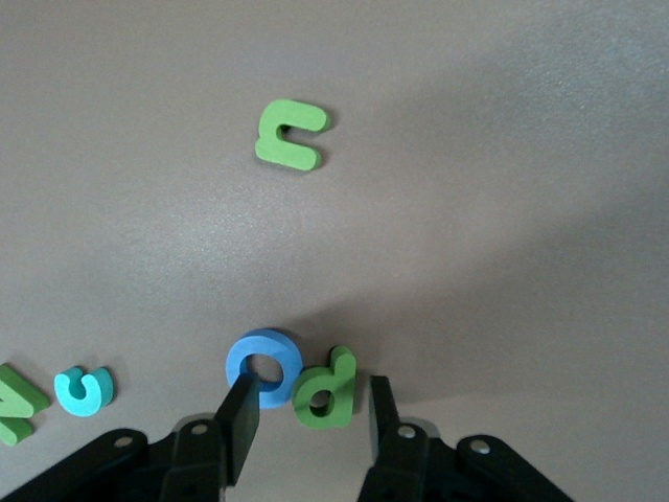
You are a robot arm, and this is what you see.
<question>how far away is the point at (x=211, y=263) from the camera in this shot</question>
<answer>16.9 centimetres</answer>
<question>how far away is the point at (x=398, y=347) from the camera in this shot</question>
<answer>16.3 centimetres</answer>
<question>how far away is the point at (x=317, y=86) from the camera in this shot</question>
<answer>15.0 centimetres</answer>
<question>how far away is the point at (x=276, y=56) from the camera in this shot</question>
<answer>15.0 centimetres</answer>
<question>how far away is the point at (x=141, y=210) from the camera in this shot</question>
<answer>17.0 centimetres</answer>
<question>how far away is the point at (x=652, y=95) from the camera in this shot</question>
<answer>13.4 centimetres</answer>
